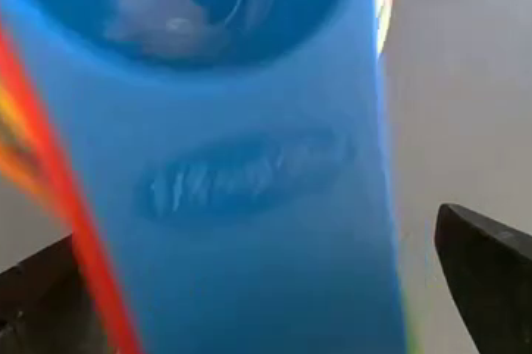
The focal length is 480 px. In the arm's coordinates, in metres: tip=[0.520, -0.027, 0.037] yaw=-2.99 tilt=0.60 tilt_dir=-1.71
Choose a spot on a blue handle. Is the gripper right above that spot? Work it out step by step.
Blue handle: pixel (260, 241)
Spot straight below the gripper: (305, 235)
Offset right in the picture ≈ -0.019 m
Offset up in the picture ≈ -0.002 m
Picture right, in the arm's axes = (cos(yaw), sin(yaw)) = (cos(-2.99), sin(-2.99)) = (-0.989, -0.151)
Picture up, in the arm's axes = (-sin(yaw), cos(yaw)) = (0.151, -0.989)
Move = offset right × picture right + offset up × picture up = -0.019 × (-0.989, -0.151) + (-0.002) × (0.151, -0.989) = (0.018, 0.005) m
Goal = tip + move = (0.520, -0.027) + (0.018, 0.005) = (0.538, -0.022) m
Length of the move = √(0.018² + 0.005²) = 0.019 m
Lined up (within 0.02 m)? 0.019 < 0.02, so yes
